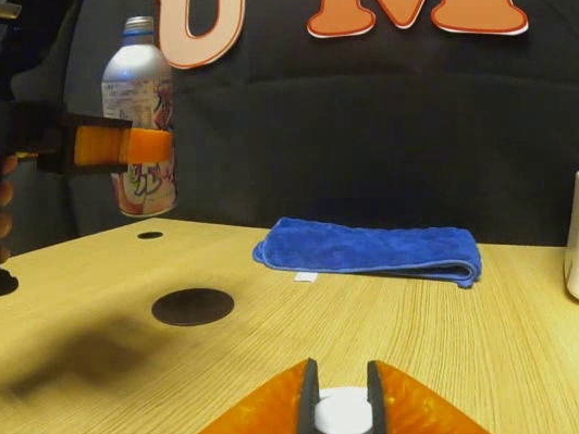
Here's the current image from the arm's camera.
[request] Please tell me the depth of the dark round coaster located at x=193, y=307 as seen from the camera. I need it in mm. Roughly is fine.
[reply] 390 millimeters.
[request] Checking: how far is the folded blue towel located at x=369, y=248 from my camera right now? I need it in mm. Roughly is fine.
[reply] 495 millimeters.
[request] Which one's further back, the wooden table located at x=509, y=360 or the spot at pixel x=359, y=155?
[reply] The spot at pixel x=359, y=155.
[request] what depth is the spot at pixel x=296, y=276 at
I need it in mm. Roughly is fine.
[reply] 465 millimeters.
